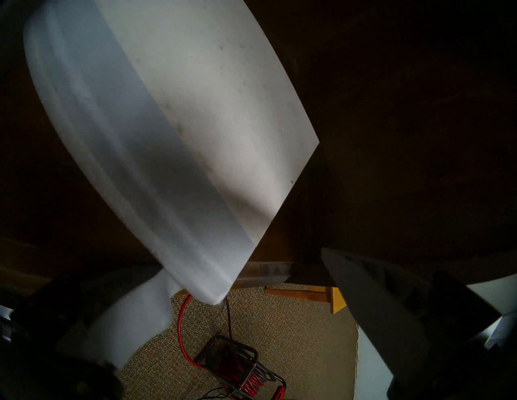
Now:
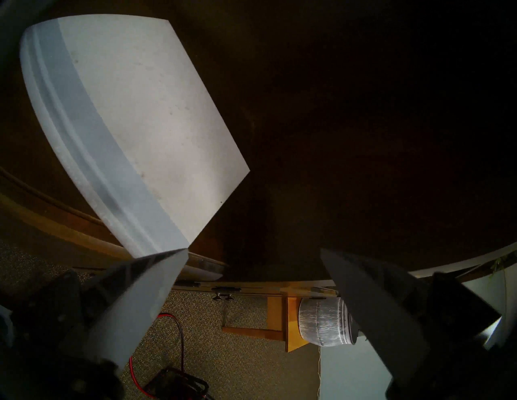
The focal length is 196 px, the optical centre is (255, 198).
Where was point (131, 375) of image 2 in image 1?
[181, 349]
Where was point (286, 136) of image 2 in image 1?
[352, 71]
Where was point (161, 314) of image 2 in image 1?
hidden
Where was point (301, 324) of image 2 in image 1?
hidden
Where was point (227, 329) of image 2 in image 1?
[269, 291]
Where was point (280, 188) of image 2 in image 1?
[358, 146]
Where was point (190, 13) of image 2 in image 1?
out of view
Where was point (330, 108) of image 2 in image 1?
[407, 32]
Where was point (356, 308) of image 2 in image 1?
on the gripper
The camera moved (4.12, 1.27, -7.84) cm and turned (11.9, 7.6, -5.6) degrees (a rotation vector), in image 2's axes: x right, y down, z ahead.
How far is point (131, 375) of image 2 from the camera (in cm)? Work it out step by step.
Match in image 1: (181, 349)
Lens distortion: too large to triangulate
Depth ~ 64.3 cm
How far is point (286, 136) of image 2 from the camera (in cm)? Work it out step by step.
Match in image 1: (352, 71)
Lens distortion: too large to triangulate
Depth ~ 31.8 cm
